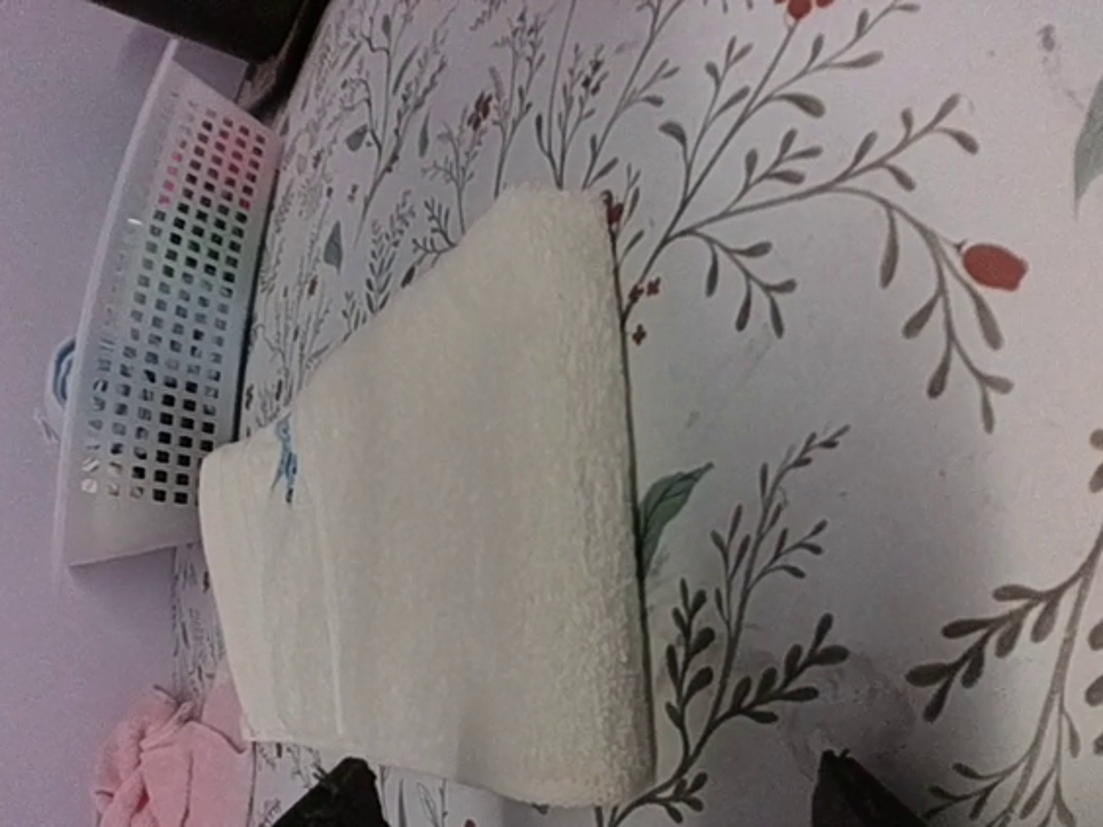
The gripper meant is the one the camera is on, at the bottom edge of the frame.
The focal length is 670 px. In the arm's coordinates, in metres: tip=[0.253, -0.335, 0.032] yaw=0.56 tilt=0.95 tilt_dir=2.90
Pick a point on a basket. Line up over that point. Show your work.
Basket: pixel (161, 341)
Where the gripper would land: (705, 761)
Error right in the picture: about -0.305 m
Error up in the picture: about 0.155 m
Picture right, in the arm's axes = (cos(yaw), sin(yaw)) = (cos(0.56), sin(0.56)) = (0.847, 0.531)
Picture up, in the arm's axes = (-sin(yaw), cos(yaw)) = (-0.531, 0.847)
Move = error right * picture right + error up * picture up = -0.305 * (0.847, 0.531) + 0.155 * (-0.531, 0.847) = (-0.341, -0.031) m
Goal = tip + move = (0.253, -0.335) + (-0.341, -0.031) = (-0.088, -0.366) m
Length of the move = sqrt((-0.341)^2 + (-0.031)^2) = 0.342 m
Already lined up (within 0.02 m)? 0.342 >= 0.02, so no
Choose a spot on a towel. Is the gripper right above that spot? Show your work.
Towel: pixel (421, 556)
Where the gripper would land: (705, 761)
Error right in the picture: about -0.076 m
Error up in the picture: about 0.039 m
Picture right, in the arm's axes = (cos(yaw), sin(yaw)) = (cos(0.56), sin(0.56)) = (0.847, 0.531)
Picture up, in the arm's axes = (-sin(yaw), cos(yaw)) = (-0.531, 0.847)
Move = error right * picture right + error up * picture up = -0.076 * (0.847, 0.531) + 0.039 * (-0.531, 0.847) = (-0.085, -0.007) m
Goal = tip + move = (0.253, -0.335) + (-0.085, -0.007) = (0.168, -0.342) m
Length of the move = sqrt((-0.085)^2 + (-0.007)^2) = 0.085 m
Lined up (within 0.02 m)? 0.085 >= 0.02, so no
